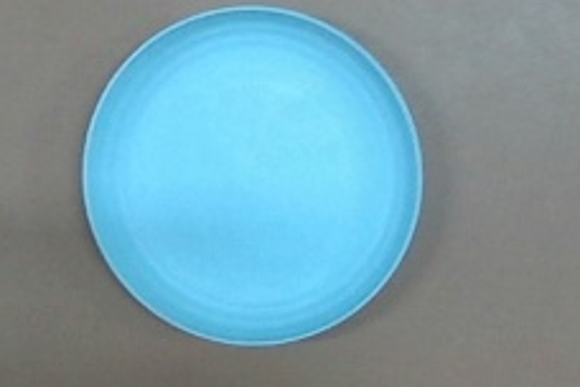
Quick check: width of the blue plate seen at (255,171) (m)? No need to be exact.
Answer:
0.20 m
